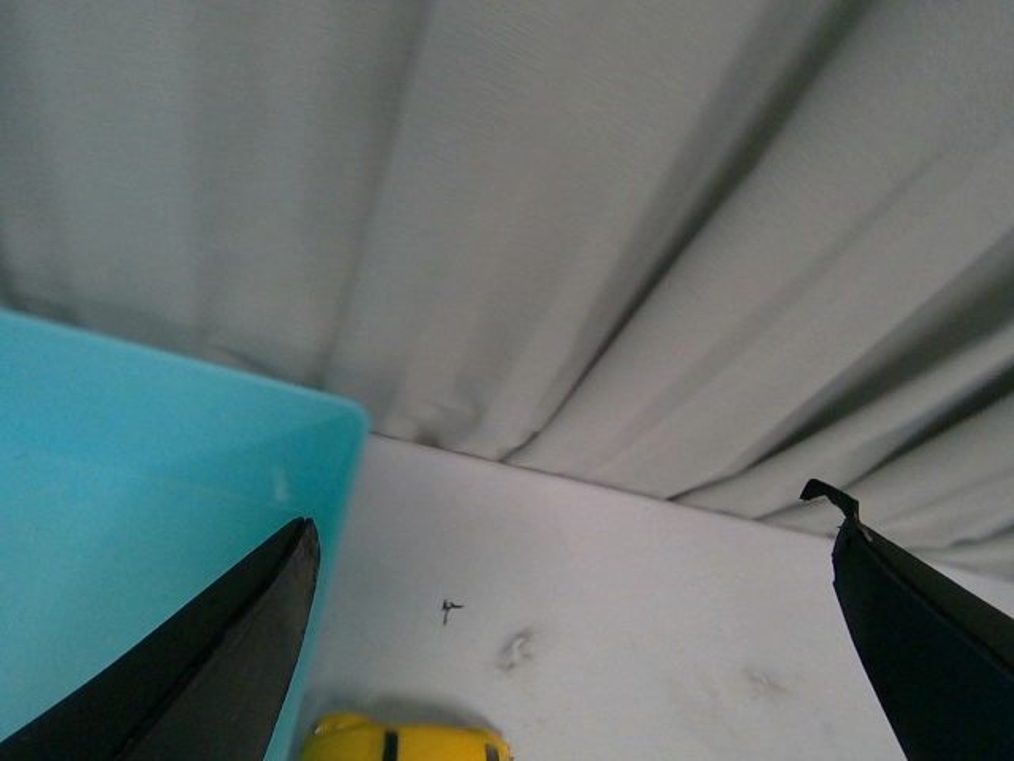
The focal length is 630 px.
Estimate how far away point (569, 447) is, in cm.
42.1
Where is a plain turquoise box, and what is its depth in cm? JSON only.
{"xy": [152, 466], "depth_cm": 35.2}
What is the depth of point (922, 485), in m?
0.422
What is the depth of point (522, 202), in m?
0.263
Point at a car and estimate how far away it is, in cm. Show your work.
Location: (343, 736)
Edge pixels: (308, 736), (499, 736)
Size in the image = 499 - 308 = 191 px
Real size: about 9.2 cm
Depth = focal length * real size / size in the image = 630 * 9.2 / 191 = 30.3 cm
